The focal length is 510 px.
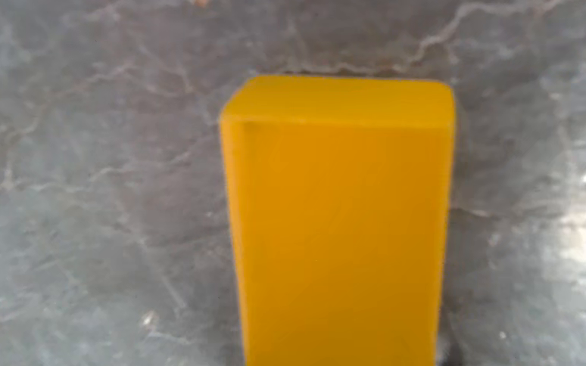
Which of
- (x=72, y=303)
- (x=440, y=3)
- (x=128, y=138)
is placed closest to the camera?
(x=440, y=3)

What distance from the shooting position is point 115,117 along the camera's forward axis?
8.6cm

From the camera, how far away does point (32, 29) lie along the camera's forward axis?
0.08m

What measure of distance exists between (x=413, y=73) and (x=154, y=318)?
0.07m

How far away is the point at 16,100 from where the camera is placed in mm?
89

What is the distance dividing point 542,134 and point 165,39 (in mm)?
58

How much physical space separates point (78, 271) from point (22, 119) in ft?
0.10

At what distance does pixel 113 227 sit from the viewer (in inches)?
3.85

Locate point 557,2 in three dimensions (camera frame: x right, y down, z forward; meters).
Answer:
(0.035, -0.022, 0.062)

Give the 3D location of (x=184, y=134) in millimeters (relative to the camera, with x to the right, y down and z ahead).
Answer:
(-18, -8, 85)

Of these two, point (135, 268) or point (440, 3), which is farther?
point (135, 268)

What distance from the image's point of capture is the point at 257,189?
67 mm

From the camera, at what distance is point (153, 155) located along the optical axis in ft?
0.29

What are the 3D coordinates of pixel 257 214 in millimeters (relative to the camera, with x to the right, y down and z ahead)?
(-4, 3, 69)

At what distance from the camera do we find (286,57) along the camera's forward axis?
7.4 centimetres

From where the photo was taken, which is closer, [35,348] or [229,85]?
[229,85]

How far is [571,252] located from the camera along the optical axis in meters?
0.08

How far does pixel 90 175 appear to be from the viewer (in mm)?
93

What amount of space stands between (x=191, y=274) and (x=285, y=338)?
0.089 feet

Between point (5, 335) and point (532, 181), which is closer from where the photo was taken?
point (532, 181)

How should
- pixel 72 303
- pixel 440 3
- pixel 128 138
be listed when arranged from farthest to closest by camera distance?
pixel 72 303 > pixel 128 138 > pixel 440 3

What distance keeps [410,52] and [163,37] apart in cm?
3.7
